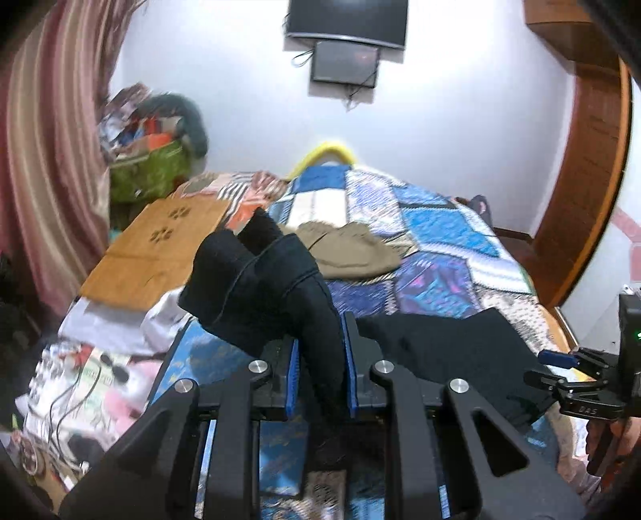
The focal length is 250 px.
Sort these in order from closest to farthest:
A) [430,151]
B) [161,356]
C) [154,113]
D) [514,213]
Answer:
[161,356]
[154,113]
[430,151]
[514,213]

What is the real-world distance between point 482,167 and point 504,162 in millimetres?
250

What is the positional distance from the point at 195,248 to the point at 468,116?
1856 millimetres

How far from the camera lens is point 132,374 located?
279 millimetres

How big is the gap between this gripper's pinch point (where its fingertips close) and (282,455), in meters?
0.172

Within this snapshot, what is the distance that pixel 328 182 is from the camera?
81.0 centimetres

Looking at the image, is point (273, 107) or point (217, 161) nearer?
point (273, 107)

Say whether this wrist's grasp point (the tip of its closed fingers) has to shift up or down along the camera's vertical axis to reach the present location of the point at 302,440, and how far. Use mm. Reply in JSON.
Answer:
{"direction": "down", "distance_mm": 150}

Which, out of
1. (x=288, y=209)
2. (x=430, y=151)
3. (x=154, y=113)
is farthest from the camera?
(x=430, y=151)

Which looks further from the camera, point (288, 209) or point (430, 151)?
point (430, 151)

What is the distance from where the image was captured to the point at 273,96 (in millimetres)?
1312

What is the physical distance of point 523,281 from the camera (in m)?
0.503

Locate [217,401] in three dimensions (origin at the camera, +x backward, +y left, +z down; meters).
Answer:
(-0.063, 0.033, 0.045)

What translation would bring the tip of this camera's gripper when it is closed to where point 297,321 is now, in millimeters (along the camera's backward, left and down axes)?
(34, 10, -10)

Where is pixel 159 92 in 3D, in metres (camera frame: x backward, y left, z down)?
(-1.173, 1.166, -1.196)

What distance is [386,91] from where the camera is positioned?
1.281 metres

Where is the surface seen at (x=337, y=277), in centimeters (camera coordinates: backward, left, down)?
(-48.0, -3.1, 3.7)

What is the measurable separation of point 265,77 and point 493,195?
6.473 ft

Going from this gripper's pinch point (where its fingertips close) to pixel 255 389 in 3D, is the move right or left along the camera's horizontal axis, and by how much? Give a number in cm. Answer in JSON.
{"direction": "left", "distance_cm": 2.1}

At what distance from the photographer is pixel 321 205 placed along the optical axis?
0.721 m

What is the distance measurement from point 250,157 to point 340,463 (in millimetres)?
1723

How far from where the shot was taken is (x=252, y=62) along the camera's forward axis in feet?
3.794

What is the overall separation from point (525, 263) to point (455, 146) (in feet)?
3.824

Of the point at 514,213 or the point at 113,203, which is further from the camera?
the point at 514,213

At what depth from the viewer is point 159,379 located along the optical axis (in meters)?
0.230

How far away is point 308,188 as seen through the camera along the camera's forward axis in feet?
2.661

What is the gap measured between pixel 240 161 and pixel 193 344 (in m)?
1.563
